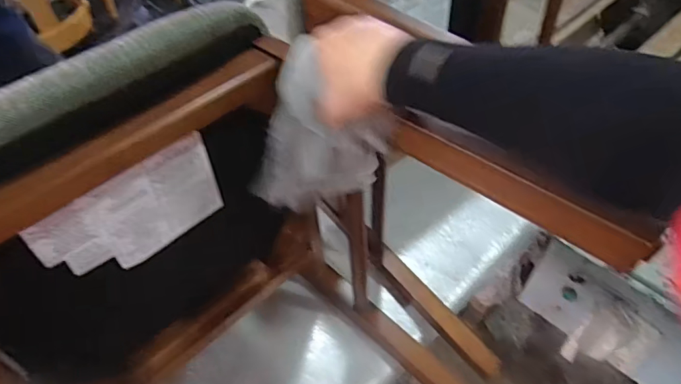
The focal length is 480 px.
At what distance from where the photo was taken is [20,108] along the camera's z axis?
394 millimetres

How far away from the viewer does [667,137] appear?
281 millimetres

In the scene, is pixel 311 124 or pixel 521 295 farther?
pixel 521 295

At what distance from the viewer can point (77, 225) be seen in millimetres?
483

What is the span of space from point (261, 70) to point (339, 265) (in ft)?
1.584

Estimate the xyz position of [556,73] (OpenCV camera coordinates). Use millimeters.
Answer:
(141, -77, 313)

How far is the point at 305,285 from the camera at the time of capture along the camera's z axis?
0.835 metres

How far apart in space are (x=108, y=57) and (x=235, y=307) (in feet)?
1.382

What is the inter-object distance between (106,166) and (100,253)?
0.145 meters

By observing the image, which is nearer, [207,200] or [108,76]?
[108,76]

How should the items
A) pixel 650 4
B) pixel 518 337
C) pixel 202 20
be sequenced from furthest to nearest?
pixel 650 4, pixel 518 337, pixel 202 20

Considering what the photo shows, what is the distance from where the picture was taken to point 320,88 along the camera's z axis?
43.4cm

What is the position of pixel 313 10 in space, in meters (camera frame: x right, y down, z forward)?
(-0.035, -0.235, 0.622)

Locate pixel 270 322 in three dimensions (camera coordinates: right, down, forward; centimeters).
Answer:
(-12.3, 23.0, 84.7)

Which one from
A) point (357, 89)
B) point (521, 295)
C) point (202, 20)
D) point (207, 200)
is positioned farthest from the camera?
point (521, 295)

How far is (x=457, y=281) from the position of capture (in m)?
0.875

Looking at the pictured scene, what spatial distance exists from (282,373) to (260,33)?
1.864ft

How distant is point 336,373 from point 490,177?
0.497m

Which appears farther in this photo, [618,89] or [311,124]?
[311,124]

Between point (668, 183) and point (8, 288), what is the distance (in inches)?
25.61

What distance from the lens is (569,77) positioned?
0.309 metres

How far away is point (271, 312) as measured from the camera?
0.851m

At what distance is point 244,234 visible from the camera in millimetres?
852
